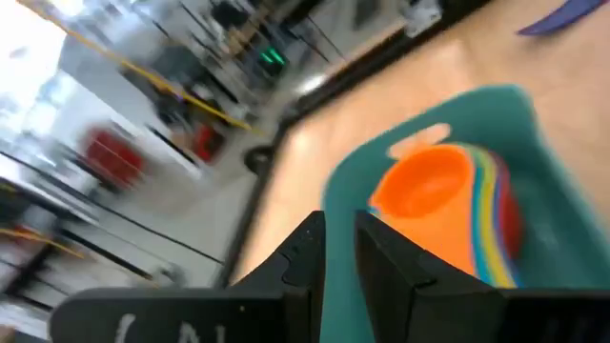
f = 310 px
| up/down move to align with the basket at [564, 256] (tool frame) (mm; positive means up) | -48 |
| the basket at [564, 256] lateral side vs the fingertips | right |
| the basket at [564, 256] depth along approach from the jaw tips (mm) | 51 |
